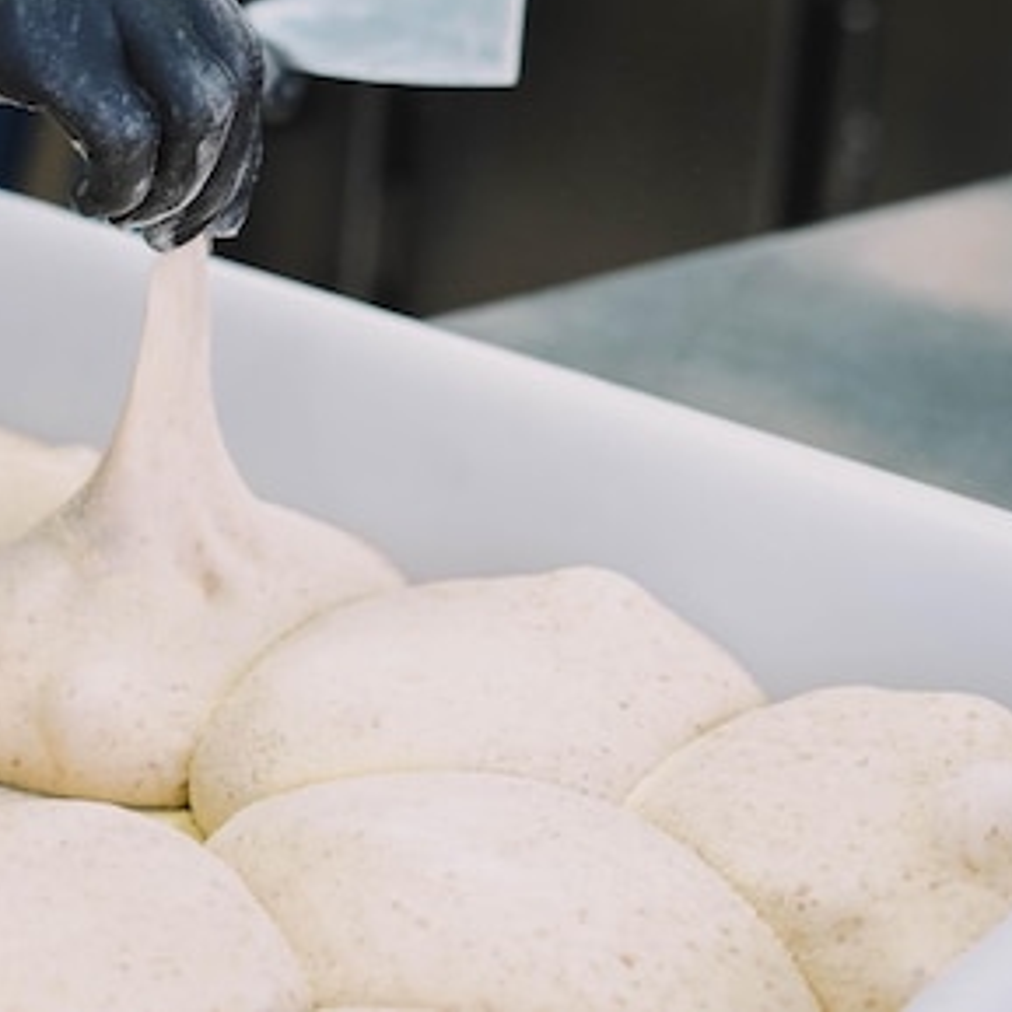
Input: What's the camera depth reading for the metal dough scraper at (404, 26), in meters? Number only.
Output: 1.4
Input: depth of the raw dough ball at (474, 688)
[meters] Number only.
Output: 1.3
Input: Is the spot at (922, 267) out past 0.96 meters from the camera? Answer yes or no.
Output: yes
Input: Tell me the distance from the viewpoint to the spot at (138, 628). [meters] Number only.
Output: 1.3
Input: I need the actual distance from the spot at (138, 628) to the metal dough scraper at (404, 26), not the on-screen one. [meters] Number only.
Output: 0.2
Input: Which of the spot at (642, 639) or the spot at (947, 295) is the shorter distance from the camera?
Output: spot at (642, 639)
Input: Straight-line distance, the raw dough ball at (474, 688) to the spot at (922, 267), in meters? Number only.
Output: 0.4
